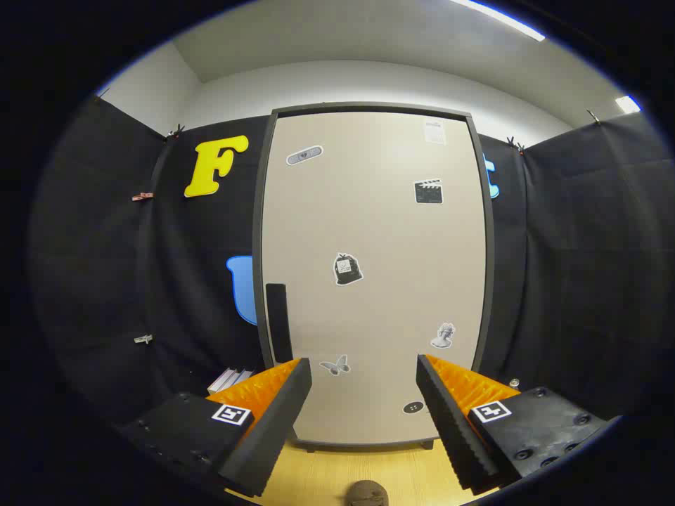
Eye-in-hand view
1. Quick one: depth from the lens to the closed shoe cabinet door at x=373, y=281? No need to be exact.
The depth is 32 centimeters.
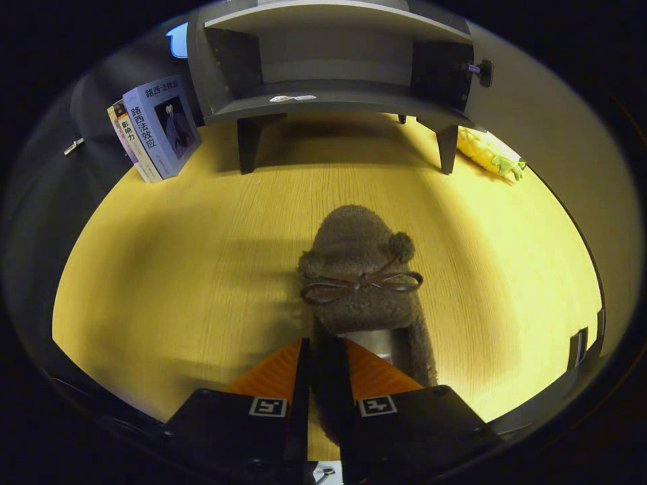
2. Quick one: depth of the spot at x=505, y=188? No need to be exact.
The depth is 31 centimeters.
